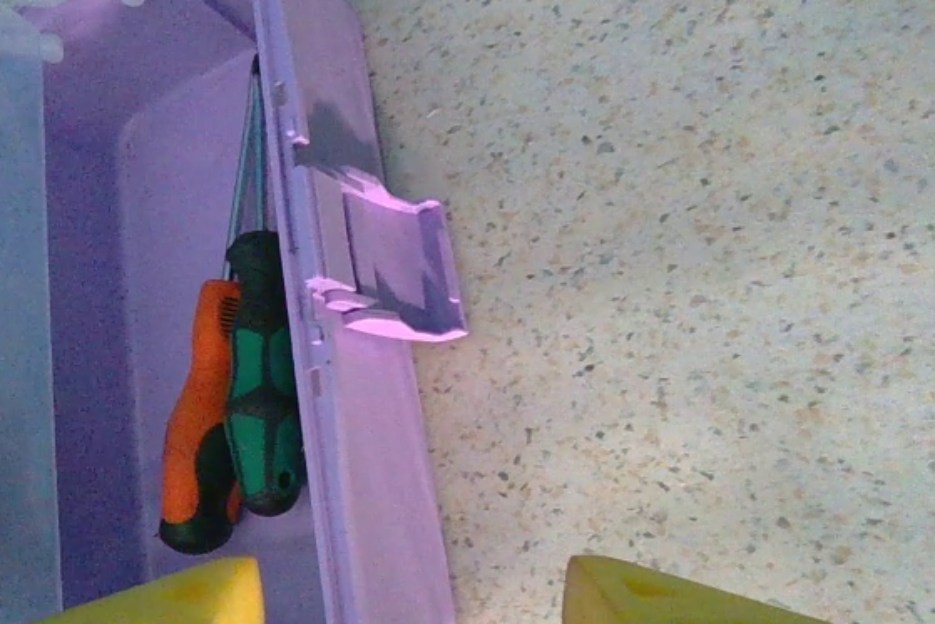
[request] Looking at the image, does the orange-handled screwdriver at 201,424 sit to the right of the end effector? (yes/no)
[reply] No
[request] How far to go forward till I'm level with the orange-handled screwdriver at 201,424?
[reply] 130 millimetres
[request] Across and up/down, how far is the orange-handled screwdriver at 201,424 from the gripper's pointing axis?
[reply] Left 74 millimetres and down 57 millimetres
